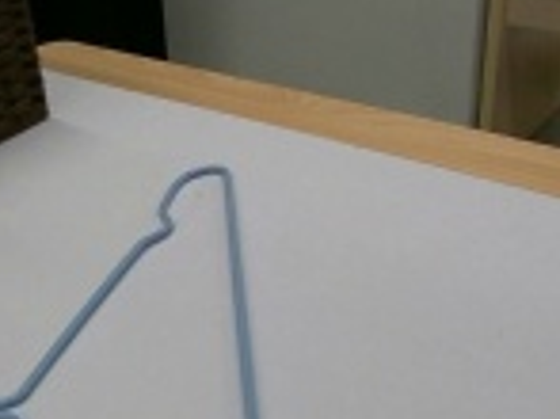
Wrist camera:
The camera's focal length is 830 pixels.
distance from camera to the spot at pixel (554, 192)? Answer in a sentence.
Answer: Seen from the camera, the spot at pixel (554, 192) lies at a depth of 49.8 cm.
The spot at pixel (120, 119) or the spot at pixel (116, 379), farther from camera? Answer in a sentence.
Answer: Of the spot at pixel (120, 119) and the spot at pixel (116, 379), the one with the larger depth is the spot at pixel (120, 119).
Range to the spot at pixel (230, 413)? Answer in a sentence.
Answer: From the lens, the spot at pixel (230, 413) is about 32.7 cm away.
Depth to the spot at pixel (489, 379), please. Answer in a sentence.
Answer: The picture puts the spot at pixel (489, 379) at a depth of 33.7 cm.
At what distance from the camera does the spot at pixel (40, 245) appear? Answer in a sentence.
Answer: The distance between the lens and the spot at pixel (40, 245) is 44.4 cm.
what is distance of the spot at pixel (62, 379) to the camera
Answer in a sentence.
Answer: Relative to the camera, the spot at pixel (62, 379) sits at a depth of 35.0 cm.
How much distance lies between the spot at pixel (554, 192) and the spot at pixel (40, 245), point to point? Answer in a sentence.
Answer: From the spot at pixel (554, 192) to the spot at pixel (40, 245) it is 29.5 cm.
